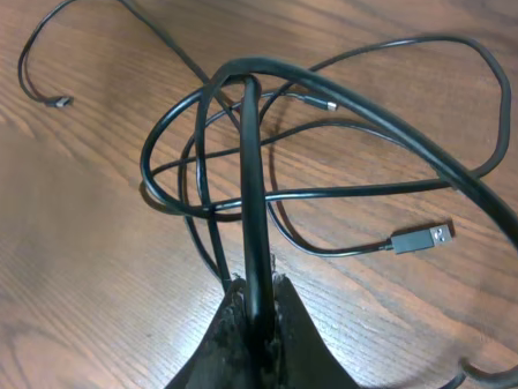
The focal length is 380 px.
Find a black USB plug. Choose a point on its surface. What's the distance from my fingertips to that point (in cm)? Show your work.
Where the fingertips would meet: pixel (254, 317), depth: about 9.5 cm
Black USB plug: pixel (421, 239), depth: about 26.9 cm
Ahead = object depth - fingertip depth = 26.9 - 9.5 = 17.4 cm
Right of the fingertips: about 12.0 cm
Down from the fingertips: about 0.8 cm
Straight-line distance = sqrt(ahead^2 + right^2 + down^2) = sqrt(17.4^2 + 12.0^2 + 0.8^2) = 21.2 cm
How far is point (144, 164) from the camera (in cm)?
36.3
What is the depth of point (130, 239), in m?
0.375
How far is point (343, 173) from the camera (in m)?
0.301
